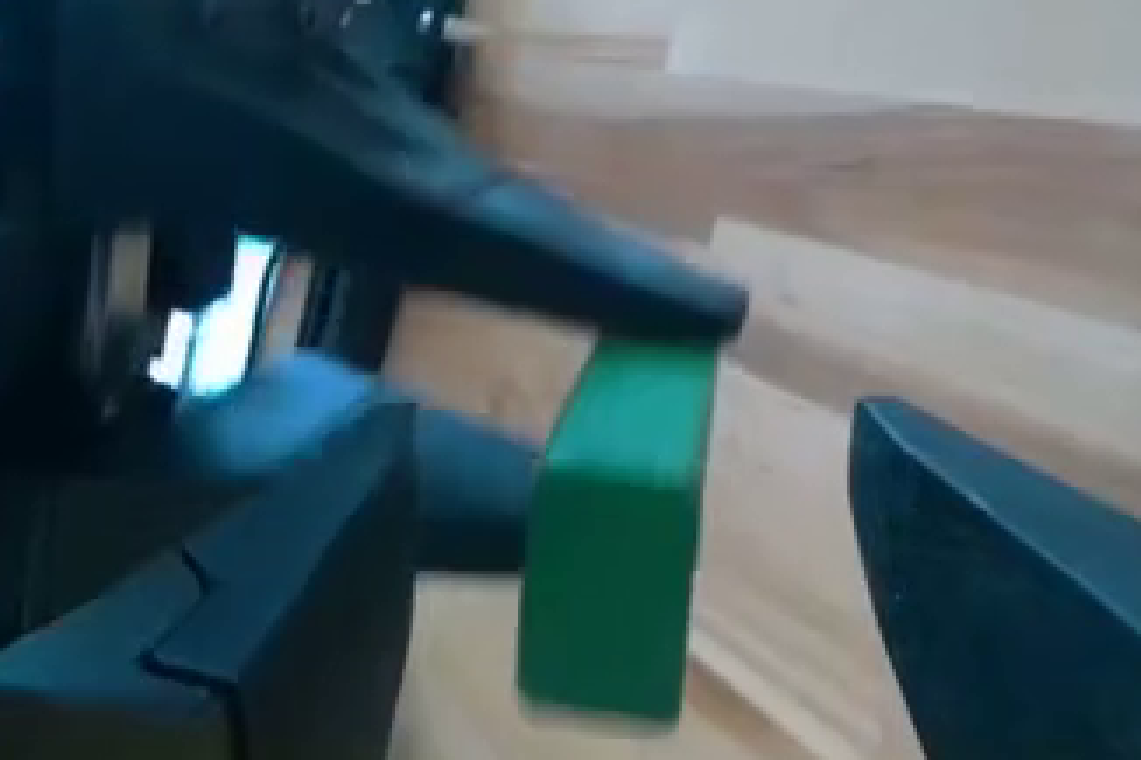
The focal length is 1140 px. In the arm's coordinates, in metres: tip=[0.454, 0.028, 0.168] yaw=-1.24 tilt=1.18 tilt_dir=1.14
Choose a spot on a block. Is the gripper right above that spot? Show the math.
Block: pixel (621, 523)
Spot straight below the gripper: (653, 448)
Offset right in the image ≈ 0.001 m
Offset up in the image ≈ -0.007 m
Image right, in the arm's axes = (cos(yaw), sin(yaw)) = (cos(-1.24), sin(-1.24)) = (0.325, -0.946)
Image up, in the arm's axes = (-sin(yaw), cos(yaw)) = (0.946, 0.325)
Move = offset right × image right + offset up × image up = 0.001 × (0.325, -0.946) + (-0.007) × (0.946, 0.325) = (-0.006, -0.003) m
Target = tip + move = (0.454, 0.028) + (-0.006, -0.003) = (0.448, 0.025) m
Length of the move = √((-0.006)² + (-0.003)²) = 0.007 m
Lined up (within 0.02 m)? 0.007 < 0.02, so yes
